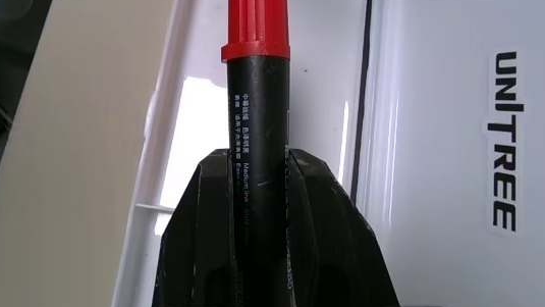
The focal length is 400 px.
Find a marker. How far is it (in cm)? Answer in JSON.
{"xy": [258, 47], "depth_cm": 10.5}
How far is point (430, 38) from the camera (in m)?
0.144
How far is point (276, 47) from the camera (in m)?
0.106
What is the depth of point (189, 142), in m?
0.168
